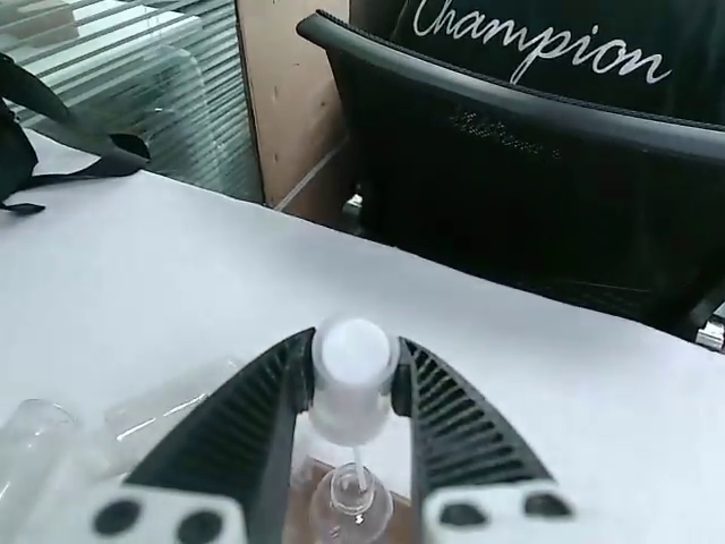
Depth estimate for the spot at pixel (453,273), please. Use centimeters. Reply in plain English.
The camera is separated from the spot at pixel (453,273) by 49.2 cm.

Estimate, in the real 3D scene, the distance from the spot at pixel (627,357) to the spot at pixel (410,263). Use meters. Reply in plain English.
Measured point to point, the spot at pixel (627,357) and the spot at pixel (410,263) are 0.201 m apart.

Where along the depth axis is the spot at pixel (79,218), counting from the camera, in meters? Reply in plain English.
The distance from the camera to the spot at pixel (79,218) is 0.554 m.

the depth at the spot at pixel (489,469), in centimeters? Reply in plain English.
The spot at pixel (489,469) lies at roughly 8.7 cm from the camera.

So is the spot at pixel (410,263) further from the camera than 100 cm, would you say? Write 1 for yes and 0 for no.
0

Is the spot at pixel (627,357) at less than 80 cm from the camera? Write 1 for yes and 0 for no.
1

